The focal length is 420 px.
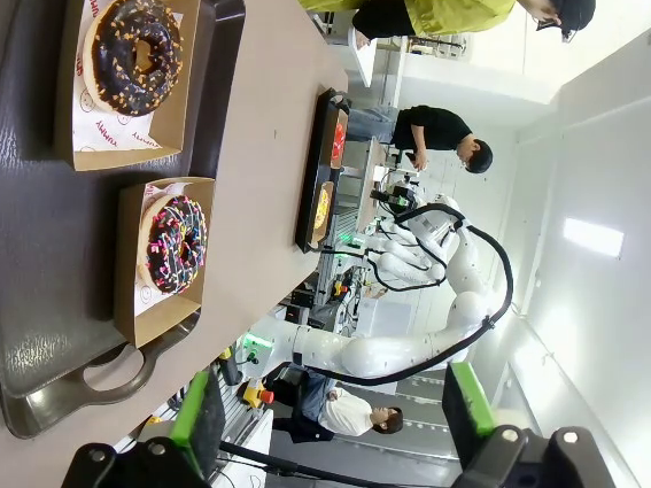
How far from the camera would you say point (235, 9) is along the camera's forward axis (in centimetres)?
39.9

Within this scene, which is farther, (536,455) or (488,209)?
(488,209)

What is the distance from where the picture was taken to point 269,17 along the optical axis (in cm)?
54.2

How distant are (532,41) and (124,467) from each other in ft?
17.783

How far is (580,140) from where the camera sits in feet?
10.292

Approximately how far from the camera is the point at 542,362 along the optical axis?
3130 mm

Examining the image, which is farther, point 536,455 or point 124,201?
point 124,201

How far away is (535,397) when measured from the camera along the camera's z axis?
10.119 feet

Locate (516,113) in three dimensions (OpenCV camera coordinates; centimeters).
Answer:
(222.2, -152.2, 433.7)

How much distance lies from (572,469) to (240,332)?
0.666 m

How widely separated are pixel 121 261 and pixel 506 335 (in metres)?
4.524

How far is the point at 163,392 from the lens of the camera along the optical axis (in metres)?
0.460

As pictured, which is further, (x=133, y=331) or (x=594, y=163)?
(x=594, y=163)

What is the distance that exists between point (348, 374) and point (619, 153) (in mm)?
2635

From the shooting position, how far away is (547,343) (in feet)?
10.478

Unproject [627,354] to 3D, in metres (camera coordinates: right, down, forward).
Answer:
(1.782, 0.659, 1.940)

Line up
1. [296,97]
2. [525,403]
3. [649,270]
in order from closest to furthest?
1. [296,97]
2. [649,270]
3. [525,403]

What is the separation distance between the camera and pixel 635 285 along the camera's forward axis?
2015 millimetres

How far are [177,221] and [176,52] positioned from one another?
0.150 metres

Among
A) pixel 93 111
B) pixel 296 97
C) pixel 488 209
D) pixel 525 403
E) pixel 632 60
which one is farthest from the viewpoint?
pixel 488 209

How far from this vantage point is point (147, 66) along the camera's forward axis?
0.266m

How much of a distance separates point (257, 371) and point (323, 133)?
701 mm

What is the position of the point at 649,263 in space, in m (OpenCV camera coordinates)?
(1.883, 0.121, 1.899)
